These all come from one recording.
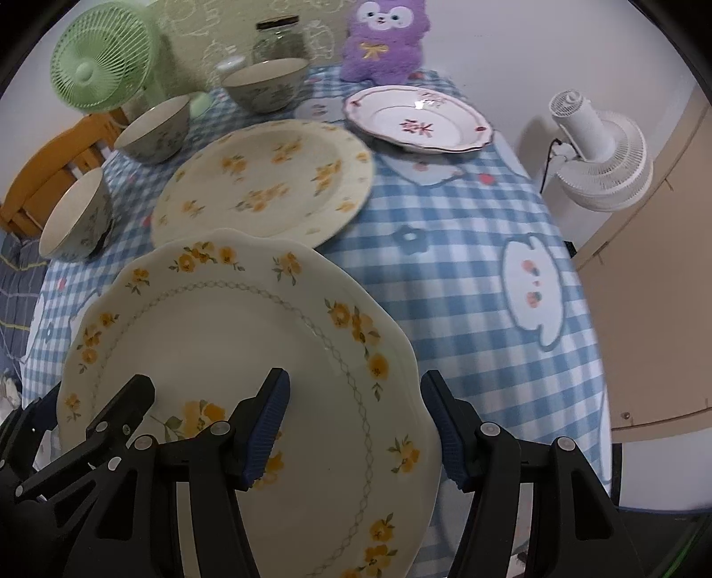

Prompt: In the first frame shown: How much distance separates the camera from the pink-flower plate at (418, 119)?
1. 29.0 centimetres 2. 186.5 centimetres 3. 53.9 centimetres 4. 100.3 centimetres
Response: 1. 29.0 centimetres

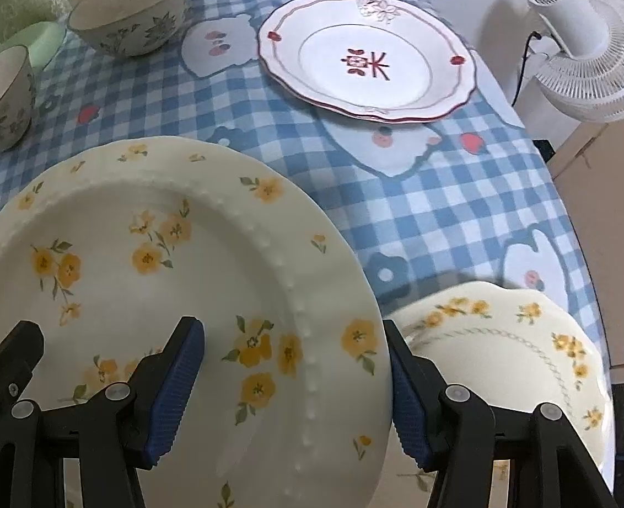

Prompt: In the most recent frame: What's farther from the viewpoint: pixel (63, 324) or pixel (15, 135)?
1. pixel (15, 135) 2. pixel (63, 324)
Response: 1. pixel (15, 135)

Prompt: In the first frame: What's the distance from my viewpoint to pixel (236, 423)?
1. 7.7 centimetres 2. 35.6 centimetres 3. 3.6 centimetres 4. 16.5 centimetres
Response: 1. 7.7 centimetres

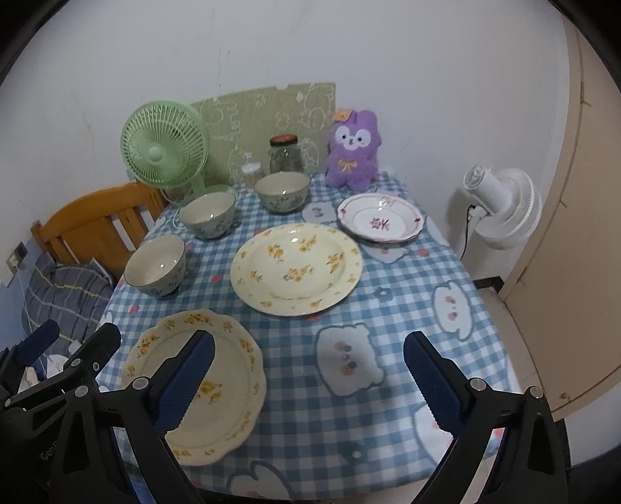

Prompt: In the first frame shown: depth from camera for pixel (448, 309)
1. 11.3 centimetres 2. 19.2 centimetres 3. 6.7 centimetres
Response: 2. 19.2 centimetres

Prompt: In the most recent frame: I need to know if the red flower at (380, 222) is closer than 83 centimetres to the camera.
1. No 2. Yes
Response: 2. Yes

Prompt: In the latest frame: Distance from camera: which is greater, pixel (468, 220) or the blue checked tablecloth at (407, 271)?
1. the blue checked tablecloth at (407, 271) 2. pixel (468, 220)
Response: 2. pixel (468, 220)

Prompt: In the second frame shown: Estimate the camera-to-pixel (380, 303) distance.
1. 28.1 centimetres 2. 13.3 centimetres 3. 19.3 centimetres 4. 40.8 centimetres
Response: 3. 19.3 centimetres

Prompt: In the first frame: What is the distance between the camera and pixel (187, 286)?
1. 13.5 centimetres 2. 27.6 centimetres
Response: 1. 13.5 centimetres

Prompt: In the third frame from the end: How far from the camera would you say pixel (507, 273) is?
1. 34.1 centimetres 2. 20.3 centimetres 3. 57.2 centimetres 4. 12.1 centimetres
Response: 2. 20.3 centimetres

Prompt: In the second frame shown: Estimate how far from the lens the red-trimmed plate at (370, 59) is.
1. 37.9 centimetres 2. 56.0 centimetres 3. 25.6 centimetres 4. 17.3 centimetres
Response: 3. 25.6 centimetres

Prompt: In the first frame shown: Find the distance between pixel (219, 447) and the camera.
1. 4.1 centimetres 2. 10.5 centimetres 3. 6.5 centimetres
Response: 3. 6.5 centimetres

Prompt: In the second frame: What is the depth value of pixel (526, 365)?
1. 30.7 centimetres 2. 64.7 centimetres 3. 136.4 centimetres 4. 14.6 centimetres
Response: 4. 14.6 centimetres

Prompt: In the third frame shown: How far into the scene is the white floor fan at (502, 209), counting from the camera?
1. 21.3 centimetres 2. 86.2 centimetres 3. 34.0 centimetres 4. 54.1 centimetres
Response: 4. 54.1 centimetres

